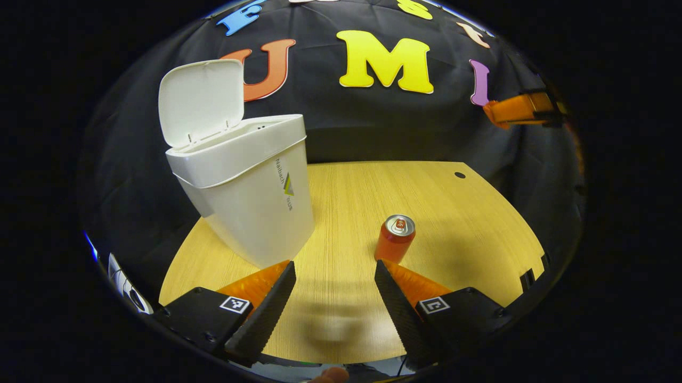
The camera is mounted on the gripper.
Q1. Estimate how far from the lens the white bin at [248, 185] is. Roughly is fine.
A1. 0.18m.

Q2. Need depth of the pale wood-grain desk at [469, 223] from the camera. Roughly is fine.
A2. 0.37m.

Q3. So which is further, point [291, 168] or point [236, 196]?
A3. Point [291, 168].

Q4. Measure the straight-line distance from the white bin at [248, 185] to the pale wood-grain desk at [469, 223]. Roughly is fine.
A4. 0.52m.

